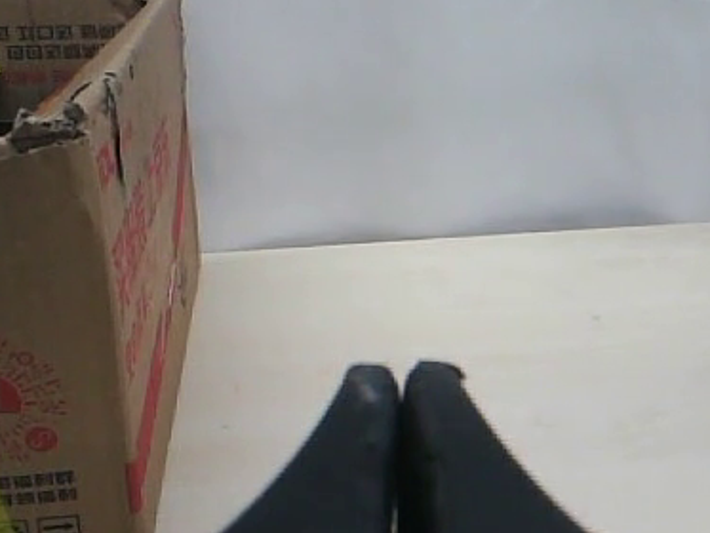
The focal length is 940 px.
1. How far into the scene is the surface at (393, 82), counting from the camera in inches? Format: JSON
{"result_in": 27.0}
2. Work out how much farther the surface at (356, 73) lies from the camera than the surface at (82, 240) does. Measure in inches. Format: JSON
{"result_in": 13.3}
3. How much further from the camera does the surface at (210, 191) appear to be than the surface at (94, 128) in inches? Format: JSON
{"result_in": 14.7}
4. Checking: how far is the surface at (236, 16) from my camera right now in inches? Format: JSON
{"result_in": 25.8}
